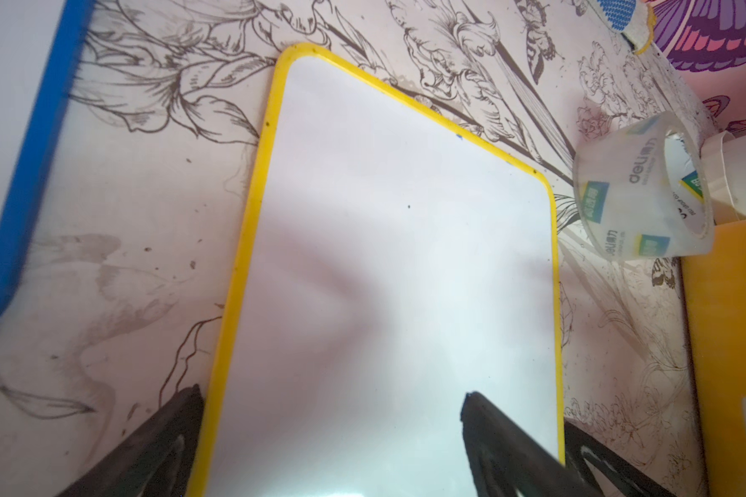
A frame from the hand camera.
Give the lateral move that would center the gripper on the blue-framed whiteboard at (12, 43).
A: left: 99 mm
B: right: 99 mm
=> A
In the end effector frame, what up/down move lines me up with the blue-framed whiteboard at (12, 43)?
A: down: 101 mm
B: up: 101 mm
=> B
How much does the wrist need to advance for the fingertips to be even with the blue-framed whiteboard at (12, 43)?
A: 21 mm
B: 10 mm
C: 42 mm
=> C
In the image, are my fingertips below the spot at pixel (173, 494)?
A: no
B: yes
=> A
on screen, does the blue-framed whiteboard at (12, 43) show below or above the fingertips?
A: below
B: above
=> B
